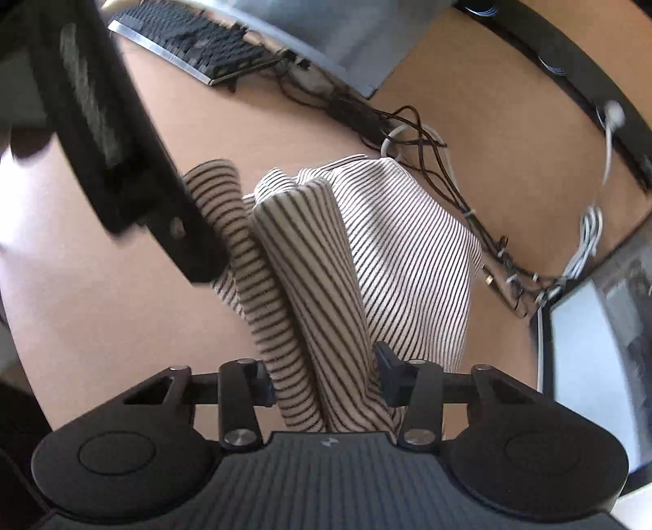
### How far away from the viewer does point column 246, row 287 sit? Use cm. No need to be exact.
11

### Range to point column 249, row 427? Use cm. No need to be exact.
6

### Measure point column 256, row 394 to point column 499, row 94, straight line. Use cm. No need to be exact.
50

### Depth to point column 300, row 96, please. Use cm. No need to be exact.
43

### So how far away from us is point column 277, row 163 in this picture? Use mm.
285

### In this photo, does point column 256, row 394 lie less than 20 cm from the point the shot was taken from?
Yes

